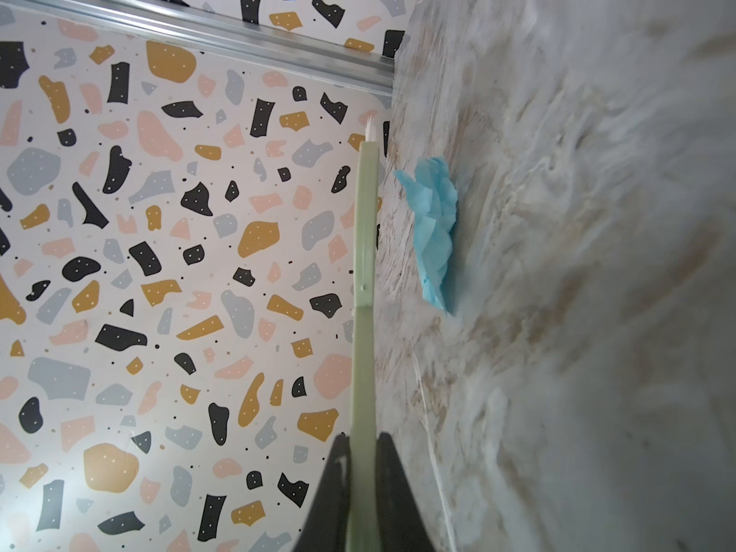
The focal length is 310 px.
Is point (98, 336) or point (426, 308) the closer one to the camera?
point (426, 308)

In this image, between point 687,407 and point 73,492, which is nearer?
point 687,407

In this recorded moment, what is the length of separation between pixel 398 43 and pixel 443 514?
1.604ft

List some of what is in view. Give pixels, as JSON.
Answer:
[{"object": "brush", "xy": [365, 238]}]

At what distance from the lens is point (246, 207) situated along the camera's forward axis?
42.9cm

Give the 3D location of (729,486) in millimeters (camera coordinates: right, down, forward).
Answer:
(67, 36, 59)

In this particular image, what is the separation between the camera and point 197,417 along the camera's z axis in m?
0.402

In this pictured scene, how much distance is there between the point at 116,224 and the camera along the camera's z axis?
0.401 meters

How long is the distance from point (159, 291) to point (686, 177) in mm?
484

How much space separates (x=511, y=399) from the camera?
11.8 centimetres

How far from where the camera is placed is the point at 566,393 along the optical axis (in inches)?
3.74

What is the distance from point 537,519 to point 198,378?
0.416 meters

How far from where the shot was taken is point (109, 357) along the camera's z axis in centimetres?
39.1

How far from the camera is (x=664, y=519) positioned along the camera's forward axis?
2.66 inches

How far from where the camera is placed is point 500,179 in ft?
0.468

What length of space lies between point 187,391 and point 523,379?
1.392 ft

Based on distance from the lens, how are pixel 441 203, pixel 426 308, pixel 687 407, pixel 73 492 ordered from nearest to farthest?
pixel 687 407 < pixel 441 203 < pixel 426 308 < pixel 73 492

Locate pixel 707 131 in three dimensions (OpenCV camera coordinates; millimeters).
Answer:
(73, -29, 68)
